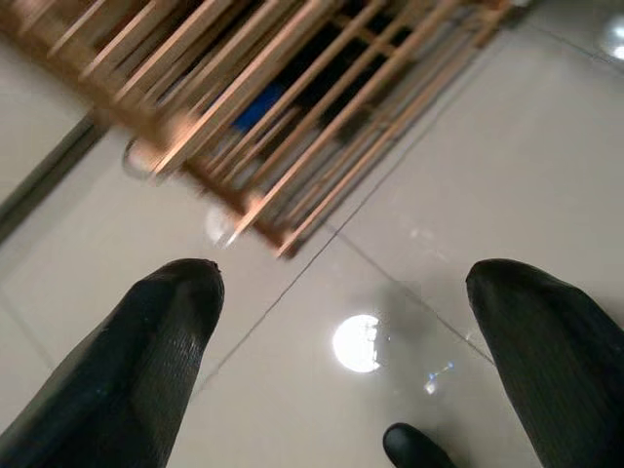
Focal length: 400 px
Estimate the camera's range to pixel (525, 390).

0.080 m

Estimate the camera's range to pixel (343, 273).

0.756 m

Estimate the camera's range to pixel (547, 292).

0.073 m

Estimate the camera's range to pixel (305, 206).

0.768 m

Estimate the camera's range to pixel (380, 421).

0.681 m

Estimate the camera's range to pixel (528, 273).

0.081 m

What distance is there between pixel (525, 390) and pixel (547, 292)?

0.022 m

